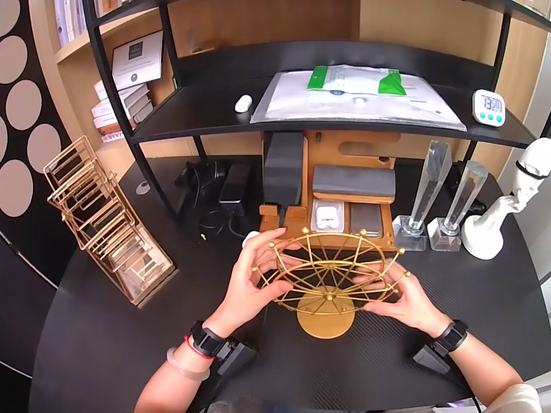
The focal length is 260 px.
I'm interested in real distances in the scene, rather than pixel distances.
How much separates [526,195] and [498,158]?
447 mm

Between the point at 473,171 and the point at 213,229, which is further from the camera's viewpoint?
the point at 213,229

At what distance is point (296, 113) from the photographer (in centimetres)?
35.0

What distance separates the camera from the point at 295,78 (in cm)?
45.5

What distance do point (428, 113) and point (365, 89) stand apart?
12.2 cm

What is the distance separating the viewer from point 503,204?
13.13 inches

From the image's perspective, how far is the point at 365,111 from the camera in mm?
334

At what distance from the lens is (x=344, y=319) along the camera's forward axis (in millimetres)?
376

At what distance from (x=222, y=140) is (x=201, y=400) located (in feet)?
2.299

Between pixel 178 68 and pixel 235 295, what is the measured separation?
54.8cm

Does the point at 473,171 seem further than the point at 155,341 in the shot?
No

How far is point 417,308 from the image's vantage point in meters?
0.294

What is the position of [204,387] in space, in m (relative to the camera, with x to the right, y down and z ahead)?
(-0.120, 0.276, 0.313)

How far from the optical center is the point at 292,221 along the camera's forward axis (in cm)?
51.6

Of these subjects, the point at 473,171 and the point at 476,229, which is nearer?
the point at 473,171

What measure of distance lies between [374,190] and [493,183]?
451 millimetres

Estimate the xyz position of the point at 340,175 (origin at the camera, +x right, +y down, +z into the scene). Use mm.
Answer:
(125, -60, 480)

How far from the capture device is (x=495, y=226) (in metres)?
0.379

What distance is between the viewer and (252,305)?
302 millimetres

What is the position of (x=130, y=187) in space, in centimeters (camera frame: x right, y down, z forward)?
(-45.2, -6.0, 70.0)

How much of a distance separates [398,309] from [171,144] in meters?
0.766
